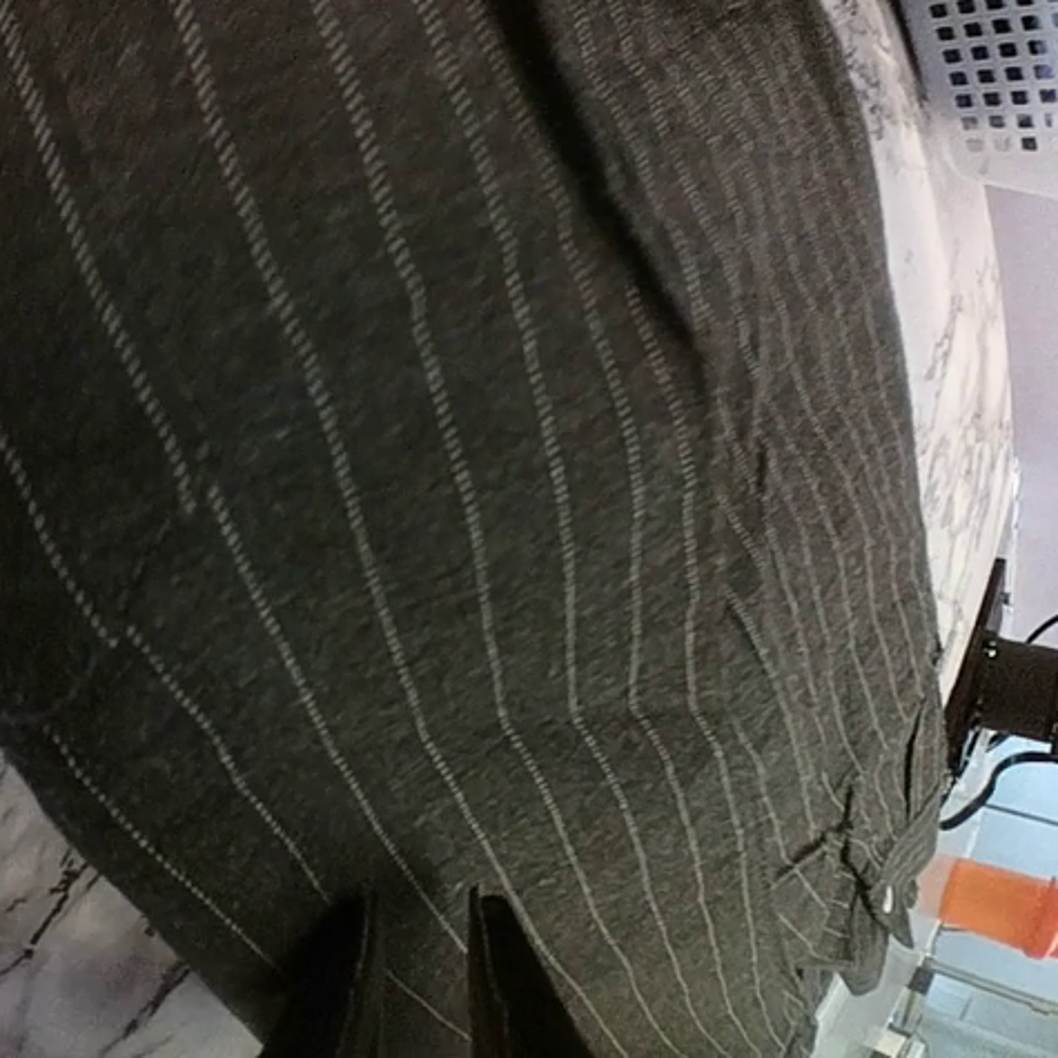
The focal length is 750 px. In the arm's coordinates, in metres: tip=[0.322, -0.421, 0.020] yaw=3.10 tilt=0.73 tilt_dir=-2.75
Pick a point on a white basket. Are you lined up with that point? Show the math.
White basket: at (1007, 99)
Where the gripper would land if lowered straight down: (406, 914)
Error right in the image ≈ 0.291 m
Error up in the image ≈ 0.214 m
Image right, in the arm's axes = (cos(yaw), sin(yaw)) = (cos(3.10), sin(3.10)) = (-0.999, 0.042)
Image up, in the arm's axes = (-sin(yaw), cos(yaw)) = (-0.042, -0.999)
Move = error right × image right + error up × image up = 0.291 × (-0.999, 0.042) + 0.214 × (-0.042, -0.999) = (-0.300, -0.202) m
Target = tip + move = (0.322, -0.421) + (-0.300, -0.202) = (0.022, -0.623) m
Distance to move = √((-0.300)² + (-0.202)²) = 0.362 m
Lined up (within 0.02 m)? 0.362 ≥ 0.02, so no
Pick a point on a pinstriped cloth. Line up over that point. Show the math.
Pinstriped cloth: at (353, 406)
Where the gripper would land if lowered straight down: (406, 914)
Error right in the image ≈ -0.007 m
Error up in the image ≈ 0.069 m
Image right, in the arm's axes = (cos(yaw), sin(yaw)) = (cos(3.10), sin(3.10)) = (-0.999, 0.042)
Image up, in the arm's axes = (-sin(yaw), cos(yaw)) = (-0.042, -0.999)
Move = error right × image right + error up × image up = -0.007 × (-0.999, 0.042) + 0.069 × (-0.042, -0.999) = (0.004, -0.069) m
Target = tip + move = (0.322, -0.421) + (0.004, -0.069) = (0.326, -0.490) m
Distance to move = √(0.004² + (-0.069)²) = 0.069 m
Already lined up (within 0.02 m)? 0.069 ≥ 0.02, so no
